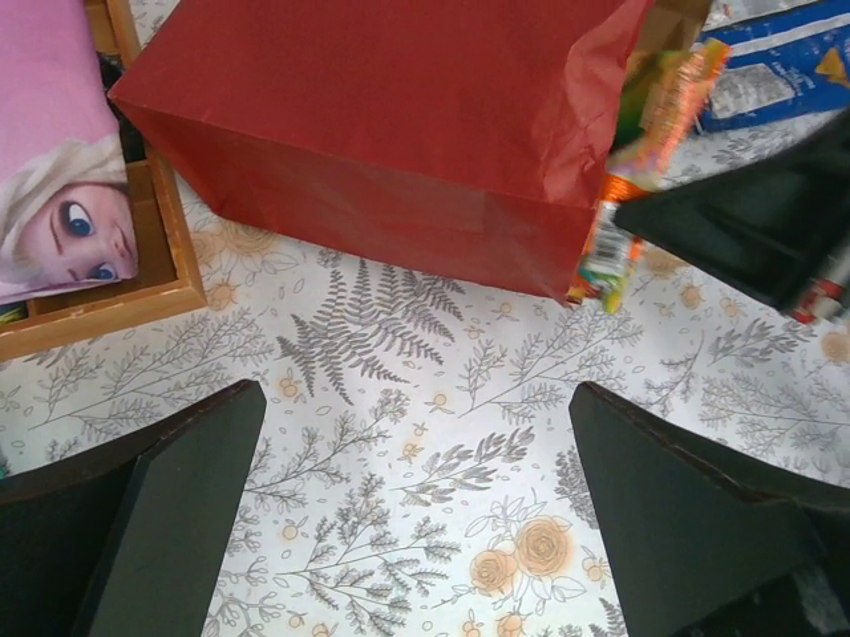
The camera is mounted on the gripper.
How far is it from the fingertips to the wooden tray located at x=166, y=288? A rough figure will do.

9 inches.

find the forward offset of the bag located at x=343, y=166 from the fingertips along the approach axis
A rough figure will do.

5 inches.

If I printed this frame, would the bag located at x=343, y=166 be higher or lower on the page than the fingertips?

Higher.

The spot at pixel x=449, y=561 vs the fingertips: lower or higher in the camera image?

Lower.

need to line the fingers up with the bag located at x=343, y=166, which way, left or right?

Left.

